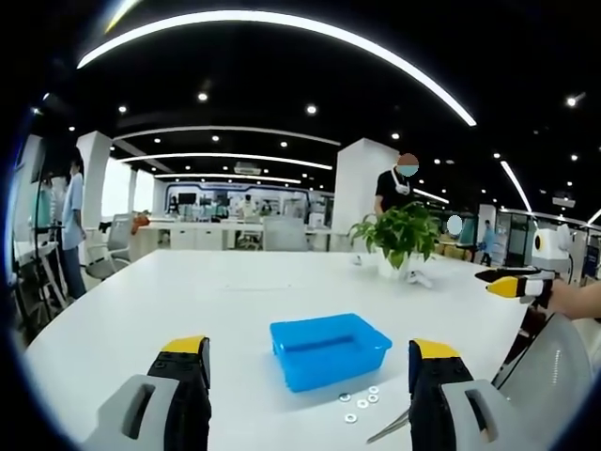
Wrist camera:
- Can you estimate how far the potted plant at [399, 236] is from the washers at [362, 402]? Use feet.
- 1.9 feet
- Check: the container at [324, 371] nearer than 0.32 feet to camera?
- nope
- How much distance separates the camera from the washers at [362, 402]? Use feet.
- 0.6 feet
